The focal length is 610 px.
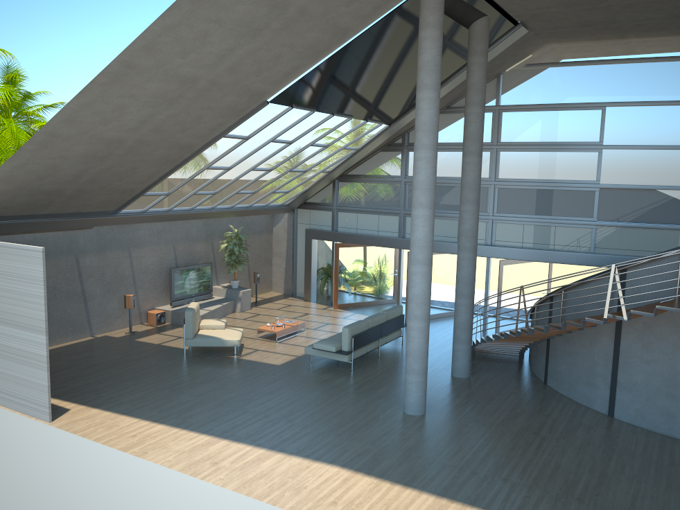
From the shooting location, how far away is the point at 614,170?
561 inches

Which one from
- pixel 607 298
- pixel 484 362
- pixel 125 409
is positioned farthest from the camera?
pixel 484 362

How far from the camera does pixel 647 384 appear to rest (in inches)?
388

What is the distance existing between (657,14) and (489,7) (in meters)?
3.41

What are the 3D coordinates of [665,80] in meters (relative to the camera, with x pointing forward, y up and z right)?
(13.68, 3.87, 7.22)

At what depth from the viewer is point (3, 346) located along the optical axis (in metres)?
10.0

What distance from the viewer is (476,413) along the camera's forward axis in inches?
411

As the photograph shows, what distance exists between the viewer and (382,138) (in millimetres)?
16004

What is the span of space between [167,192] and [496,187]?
8008 millimetres

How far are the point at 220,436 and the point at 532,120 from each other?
10.5 m

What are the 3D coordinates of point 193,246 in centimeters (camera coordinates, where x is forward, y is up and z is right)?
(1733, 24, -412)

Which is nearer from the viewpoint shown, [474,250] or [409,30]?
[409,30]

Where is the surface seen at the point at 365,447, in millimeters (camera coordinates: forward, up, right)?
(8995, -2831, 377)

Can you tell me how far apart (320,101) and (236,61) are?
3010 mm

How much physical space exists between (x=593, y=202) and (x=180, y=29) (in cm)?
1052

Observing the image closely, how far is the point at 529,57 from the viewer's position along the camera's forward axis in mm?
14877

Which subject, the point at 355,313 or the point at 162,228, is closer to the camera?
the point at 162,228

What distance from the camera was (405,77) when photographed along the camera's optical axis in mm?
12734

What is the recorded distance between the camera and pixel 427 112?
9635 mm

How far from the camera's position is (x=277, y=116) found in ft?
39.1

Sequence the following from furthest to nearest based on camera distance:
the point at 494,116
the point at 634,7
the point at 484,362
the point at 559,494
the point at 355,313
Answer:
the point at 355,313, the point at 494,116, the point at 484,362, the point at 634,7, the point at 559,494

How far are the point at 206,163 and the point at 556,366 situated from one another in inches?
316

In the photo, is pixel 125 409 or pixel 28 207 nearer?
pixel 125 409
